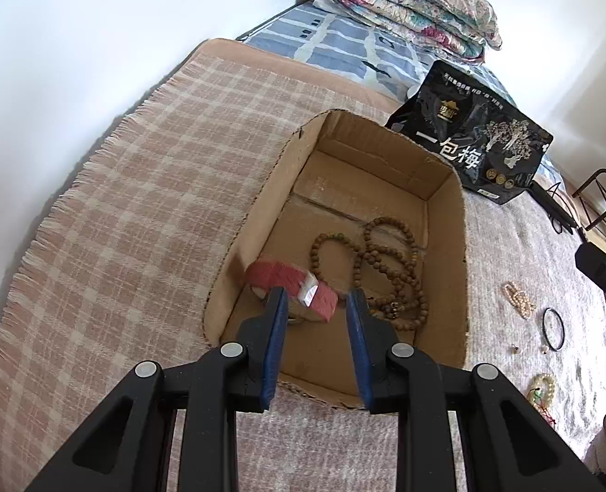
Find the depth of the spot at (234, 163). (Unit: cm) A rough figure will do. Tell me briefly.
Looks like 29 cm.

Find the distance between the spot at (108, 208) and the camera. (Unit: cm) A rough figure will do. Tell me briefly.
22 cm or so.

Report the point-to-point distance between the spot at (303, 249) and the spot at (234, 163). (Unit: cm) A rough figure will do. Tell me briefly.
My estimate is 12 cm.

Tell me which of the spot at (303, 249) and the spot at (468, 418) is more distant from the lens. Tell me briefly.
That's the spot at (303, 249).

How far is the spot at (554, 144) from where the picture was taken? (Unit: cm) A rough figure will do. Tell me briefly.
130 cm or so.

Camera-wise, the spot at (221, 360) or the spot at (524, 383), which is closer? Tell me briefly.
The spot at (221, 360) sits closer.

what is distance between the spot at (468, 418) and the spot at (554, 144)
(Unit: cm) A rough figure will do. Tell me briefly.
Around 222 cm.

